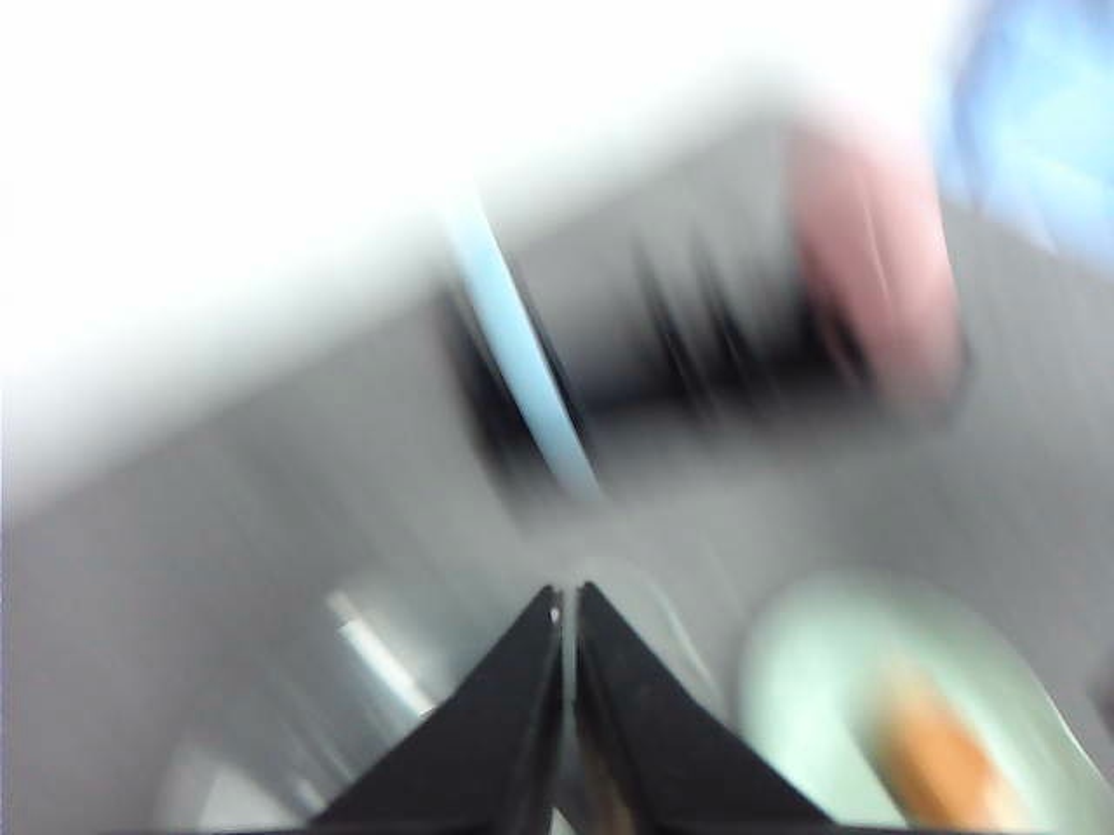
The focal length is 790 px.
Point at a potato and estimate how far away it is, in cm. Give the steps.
Location: (940, 766)
Opposite edges: (895, 798), (980, 741)
Size in the image = sqrt((980 - 895)^2 + (798 - 741)^2) = 102 px
Actual size ≈ 6.6 cm
Distance from the camera = focal length * actual size / size in the image = 790 * 6.6 / 102 = 51.1 cm
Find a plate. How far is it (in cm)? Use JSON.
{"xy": [818, 696], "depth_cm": 52.4}
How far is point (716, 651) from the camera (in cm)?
54.3
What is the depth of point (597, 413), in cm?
65.8
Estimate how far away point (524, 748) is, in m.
0.079
